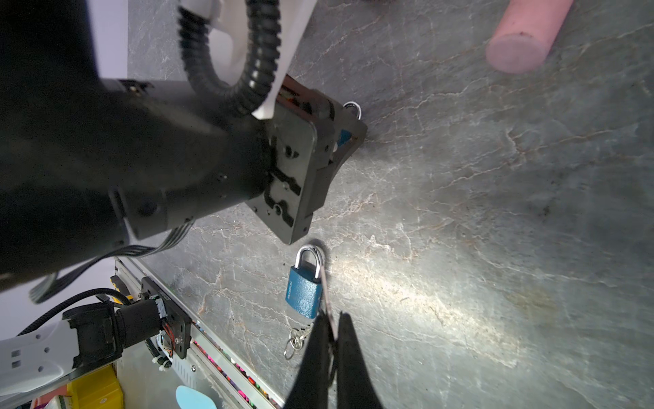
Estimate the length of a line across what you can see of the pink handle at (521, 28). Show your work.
True size ≈ 2.4 cm
Endpoints: (502, 19), (552, 43)
Size in the image = sqrt((552 - 502)^2 + (43 - 19)^2) = 55 px
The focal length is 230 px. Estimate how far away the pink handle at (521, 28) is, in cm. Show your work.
Distance from the camera = focal length * true size / size in the image = 230 * 2.4 / 55 = 10.0 cm
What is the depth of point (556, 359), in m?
0.13
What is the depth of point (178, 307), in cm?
40.4
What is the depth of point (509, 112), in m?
0.14
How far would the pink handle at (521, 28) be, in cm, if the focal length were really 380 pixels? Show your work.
Distance from the camera = focal length * true size / size in the image = 380 * 2.4 / 55 = 16.6 cm
